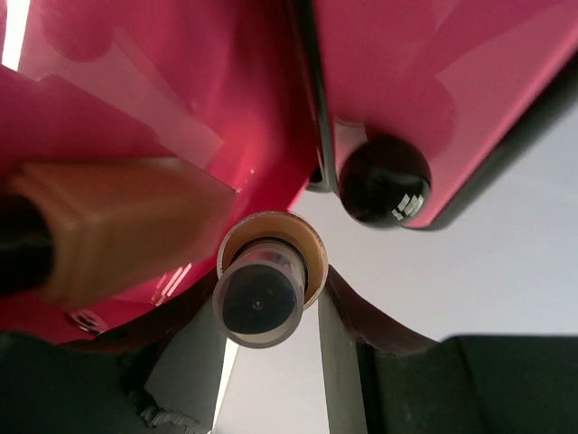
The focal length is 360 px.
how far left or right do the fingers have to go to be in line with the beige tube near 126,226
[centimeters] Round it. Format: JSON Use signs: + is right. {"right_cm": -4}
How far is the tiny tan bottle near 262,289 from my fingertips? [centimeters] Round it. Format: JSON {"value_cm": 7}
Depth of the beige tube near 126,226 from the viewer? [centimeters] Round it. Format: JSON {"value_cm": 9}
